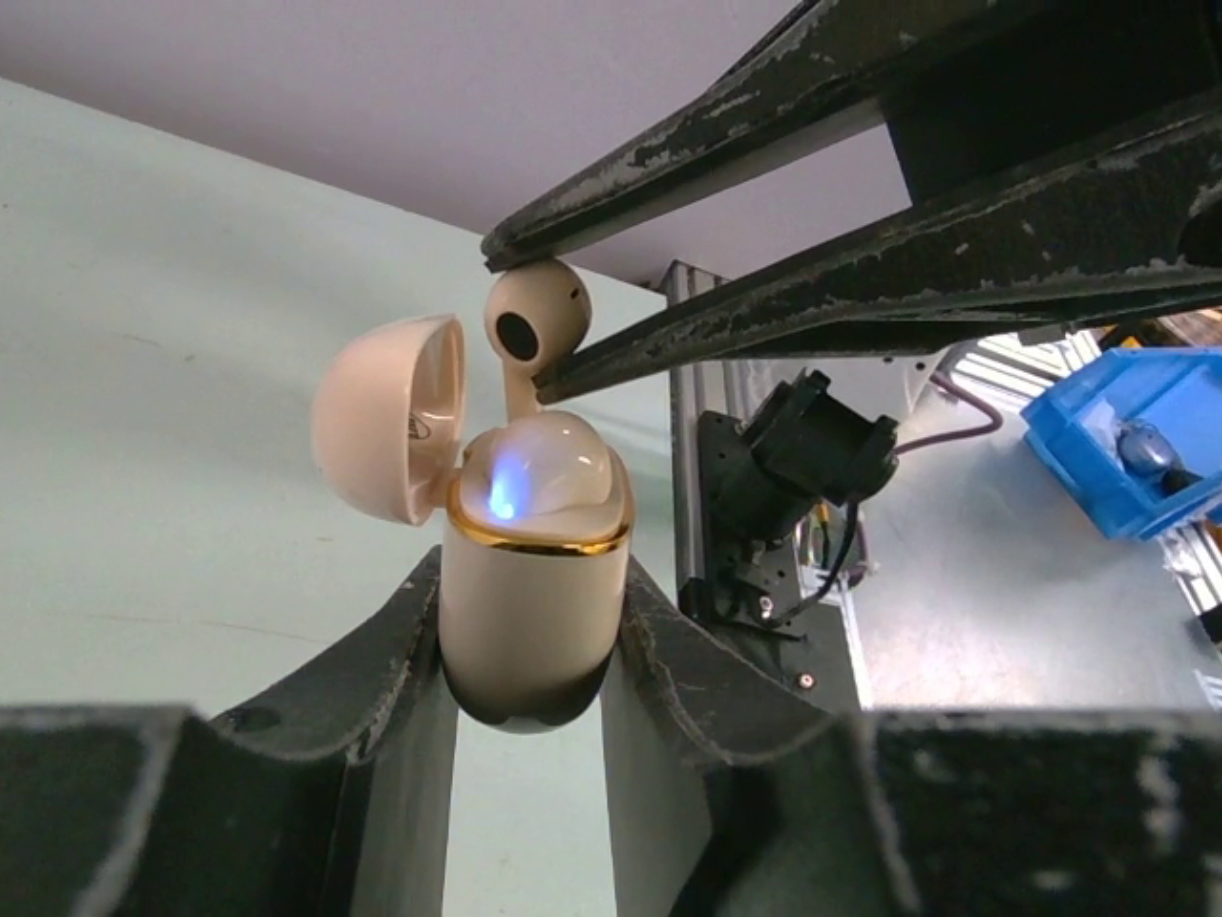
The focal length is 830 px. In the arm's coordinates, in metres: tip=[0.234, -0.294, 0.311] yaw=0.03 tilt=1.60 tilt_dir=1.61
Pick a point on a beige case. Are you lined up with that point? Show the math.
Beige case: at (529, 640)
Going straight down, the gripper lands at: (535, 564)
Offset right in the image ≈ -0.012 m
Offset up in the image ≈ -0.039 m
Image right, in the arm's axes = (cos(yaw), sin(yaw)) = (cos(0.03), sin(0.03)) = (1.000, 0.030)
Image up, in the arm's axes = (-sin(yaw), cos(yaw)) = (-0.030, 1.000)
Move = offset right × image right + offset up × image up = -0.012 × (1.000, 0.030) + (-0.039) × (-0.030, 1.000) = (-0.011, -0.039) m
New position = tip + move = (0.234, -0.294) + (-0.011, -0.039) = (0.223, -0.333) m
Length of the move = √((-0.011)² + (-0.039)²) = 0.041 m
Lined up (within 0.02 m)? 0.041 ≥ 0.02, so no
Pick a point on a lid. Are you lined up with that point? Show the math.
Lid: at (388, 417)
Going straight down, the gripper lands at: (535, 564)
Offset right in the image ≈ -0.032 m
Offset up in the image ≈ -0.022 m (measured parallel to the ground, though from here the point appears above the landing spot)
Image right, in the arm's axes = (cos(yaw), sin(yaw)) = (cos(0.03), sin(0.03)) = (1.000, 0.030)
Image up, in the arm's axes = (-sin(yaw), cos(yaw)) = (-0.030, 1.000)
Move = offset right × image right + offset up × image up = -0.032 × (1.000, 0.030) + (-0.022) × (-0.030, 1.000) = (-0.031, -0.023) m
New position = tip + move = (0.234, -0.294) + (-0.031, -0.023) = (0.203, -0.317) m
Length of the move = √((-0.031)² + (-0.023)²) = 0.039 m
Lined up (within 0.02 m)? 0.039 ≥ 0.02, so no
